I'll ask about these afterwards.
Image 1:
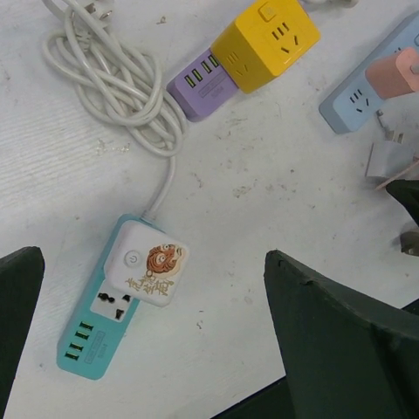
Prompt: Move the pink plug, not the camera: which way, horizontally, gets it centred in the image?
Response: Left

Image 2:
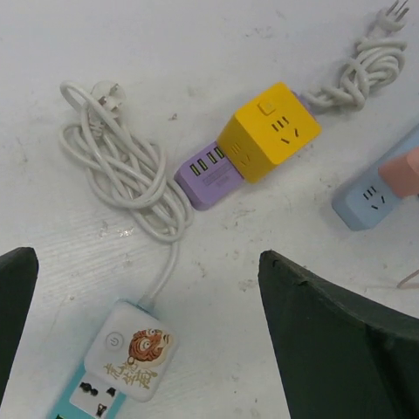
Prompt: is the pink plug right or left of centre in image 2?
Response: Right

